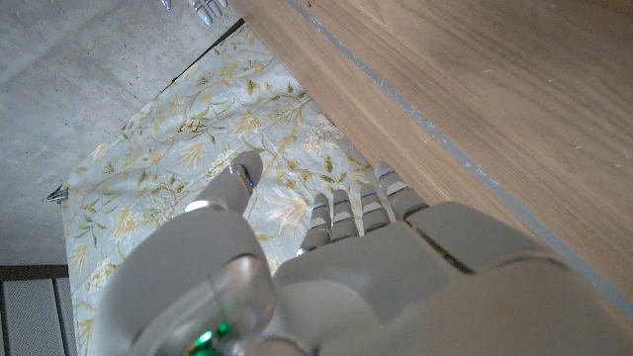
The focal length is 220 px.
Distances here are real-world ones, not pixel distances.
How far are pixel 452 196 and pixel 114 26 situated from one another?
1.061 m

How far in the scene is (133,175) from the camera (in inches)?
27.79

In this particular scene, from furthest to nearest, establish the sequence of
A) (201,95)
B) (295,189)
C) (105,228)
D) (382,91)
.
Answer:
1. (201,95)
2. (105,228)
3. (295,189)
4. (382,91)

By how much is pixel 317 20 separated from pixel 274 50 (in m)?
0.364

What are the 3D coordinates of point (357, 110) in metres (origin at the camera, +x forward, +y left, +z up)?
(0.438, -0.091, 0.134)

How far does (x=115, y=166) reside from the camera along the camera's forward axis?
757 millimetres

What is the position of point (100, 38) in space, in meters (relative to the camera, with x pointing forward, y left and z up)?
(0.722, 0.692, 0.438)

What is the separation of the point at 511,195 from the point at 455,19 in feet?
0.585

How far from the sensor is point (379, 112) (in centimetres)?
37.1

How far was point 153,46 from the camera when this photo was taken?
817 millimetres

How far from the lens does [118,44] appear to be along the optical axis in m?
0.757

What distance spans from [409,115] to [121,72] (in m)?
1.028

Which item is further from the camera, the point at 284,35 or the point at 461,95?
the point at 284,35

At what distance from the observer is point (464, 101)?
223mm

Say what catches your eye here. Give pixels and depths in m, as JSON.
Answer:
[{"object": "floral backdrop", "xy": [188, 169], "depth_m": 0.642}]

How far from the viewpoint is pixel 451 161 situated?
0.953 ft

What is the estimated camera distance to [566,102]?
15.4 cm

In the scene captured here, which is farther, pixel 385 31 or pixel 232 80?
pixel 232 80
